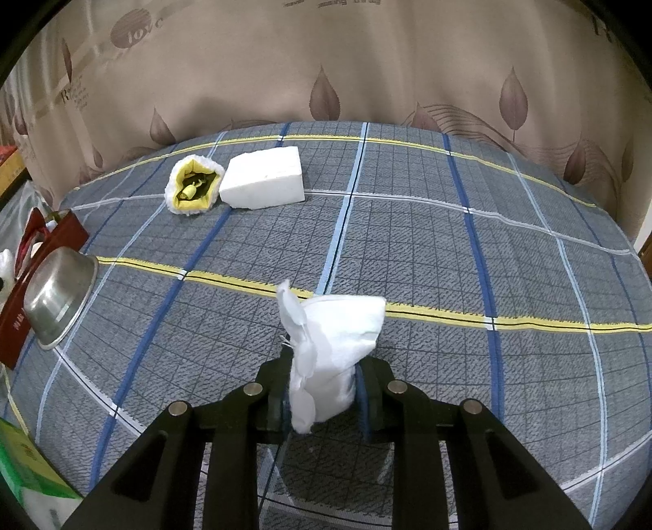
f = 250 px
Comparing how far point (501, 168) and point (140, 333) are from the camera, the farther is point (501, 168).
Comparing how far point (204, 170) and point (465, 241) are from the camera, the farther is point (204, 170).
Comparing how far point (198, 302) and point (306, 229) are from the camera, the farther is point (306, 229).
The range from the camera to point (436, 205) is 19.3 cm.
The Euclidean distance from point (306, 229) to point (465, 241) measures 12.1 cm.
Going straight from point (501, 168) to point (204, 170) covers 33.3 cm.
